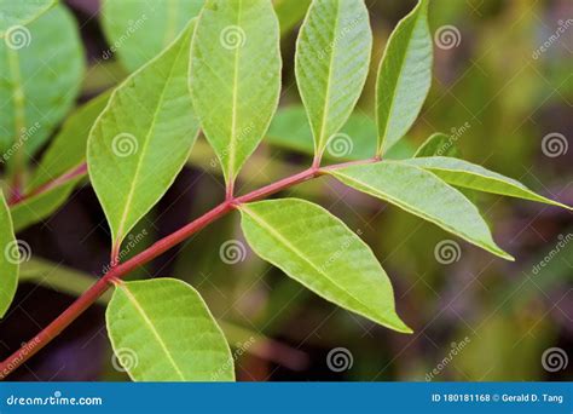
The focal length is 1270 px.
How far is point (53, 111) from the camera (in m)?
0.484
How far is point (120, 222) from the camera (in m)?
0.389
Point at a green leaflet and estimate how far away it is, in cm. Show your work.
Position in the image: (143, 138)
Edge pixels: (114, 247), (191, 24)
Size in pixels = √((191 - 114)² + (247 - 24)²) = 236 px
True size ≈ 7.2 cm
Depth = focal length × true size / size in pixels = 1270 × 7.2 / 236 = 38.7 cm
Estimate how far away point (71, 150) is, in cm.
47.3
